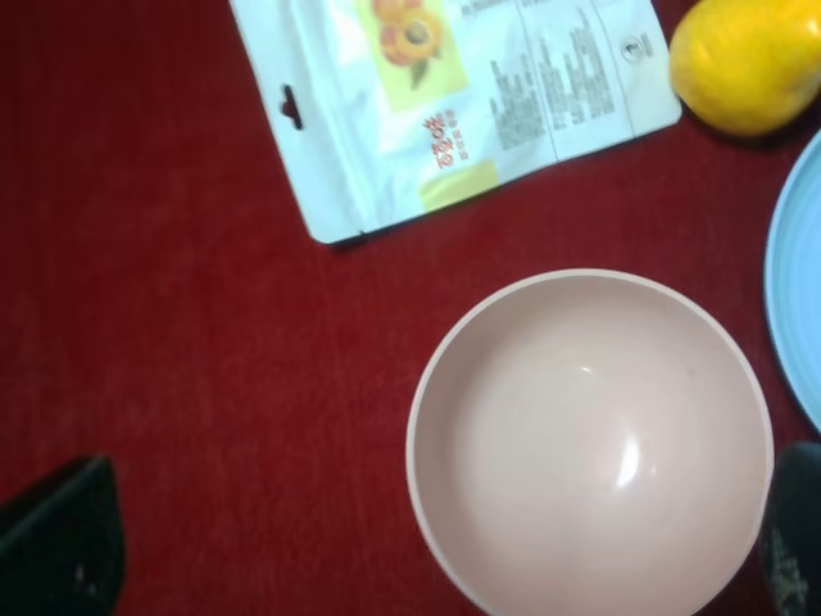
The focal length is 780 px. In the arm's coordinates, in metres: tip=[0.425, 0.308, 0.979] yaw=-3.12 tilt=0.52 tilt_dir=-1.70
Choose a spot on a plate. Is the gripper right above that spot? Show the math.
Plate: at (794, 281)
Spot straight below the gripper: (380, 430)
Offset right in the picture ≈ 0.207 m
Offset up in the picture ≈ 0.071 m
Picture right, in the arm's axes = (cos(yaw), sin(yaw)) = (cos(-3.12), sin(-3.12)) = (-1.000, -0.022)
Picture up, in the arm's axes = (-sin(yaw), cos(yaw)) = (0.022, -1.000)
Move = offset right × picture right + offset up × picture up = 0.207 × (-1.000, -0.022) + 0.071 × (0.022, -1.000) = (-0.205, -0.076) m
New position = tip + move = (0.425, 0.308) + (-0.205, -0.076) = (0.220, 0.232) m
Distance to move = √((-0.205)² + (-0.076)²) = 0.219 m
Lined up (within 0.02 m)? 0.219 ≥ 0.02, so no
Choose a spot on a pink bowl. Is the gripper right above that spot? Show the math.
Pink bowl: at (590, 443)
Spot straight below the gripper: (380, 430)
Offset right in the picture ≈ 0.101 m
Offset up in the picture ≈ -0.007 m
Picture right, in the arm's axes = (cos(yaw), sin(yaw)) = (cos(-3.12), sin(-3.12)) = (-1.000, -0.022)
Picture up, in the arm's axes = (-sin(yaw), cos(yaw)) = (0.022, -1.000)
Move = offset right × picture right + offset up × picture up = 0.101 × (-1.000, -0.022) + (-0.007) × (0.022, -1.000) = (-0.101, 0.005) m
New position = tip + move = (0.425, 0.308) + (-0.101, 0.005) = (0.324, 0.313) m
Distance to move = √((-0.101)² + 0.005²) = 0.101 m
Lined up (within 0.02 m)? 0.101 ≥ 0.02, so no
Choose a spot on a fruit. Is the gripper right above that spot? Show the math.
Fruit: at (752, 57)
Spot straight below the gripper: (380, 430)
Offset right in the picture ≈ 0.165 m
Offset up in the picture ≈ 0.164 m
Picture right, in the arm's axes = (cos(yaw), sin(yaw)) = (cos(-3.12), sin(-3.12)) = (-1.000, -0.022)
Picture up, in the arm's axes = (-sin(yaw), cos(yaw)) = (0.022, -1.000)
Move = offset right × picture right + offset up × picture up = 0.165 × (-1.000, -0.022) + 0.164 × (0.022, -1.000) = (-0.161, -0.168) m
New position = tip + move = (0.425, 0.308) + (-0.161, -0.168) = (0.264, 0.140) m
Distance to move = √((-0.161)² + (-0.168)²) = 0.233 m
Lined up (within 0.02 m)? 0.233 ≥ 0.02, so no
